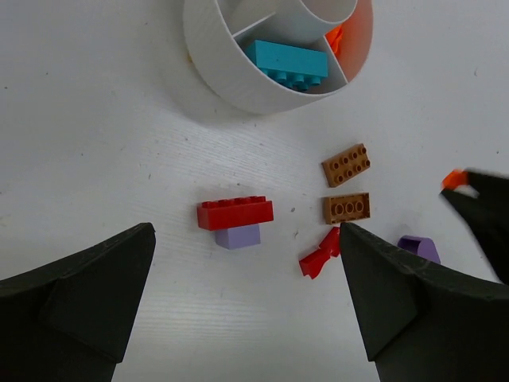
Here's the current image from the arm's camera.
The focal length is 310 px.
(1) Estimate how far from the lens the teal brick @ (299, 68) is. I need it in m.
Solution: around 0.233 m
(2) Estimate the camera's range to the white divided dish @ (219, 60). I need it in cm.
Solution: around 22.7 cm
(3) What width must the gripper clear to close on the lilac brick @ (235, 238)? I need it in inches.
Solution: around 0.7 in
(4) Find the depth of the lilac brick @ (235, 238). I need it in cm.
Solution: around 27.7 cm
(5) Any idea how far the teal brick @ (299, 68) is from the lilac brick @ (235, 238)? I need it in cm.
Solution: around 14.9 cm
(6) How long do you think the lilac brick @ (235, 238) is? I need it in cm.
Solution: around 4.2 cm
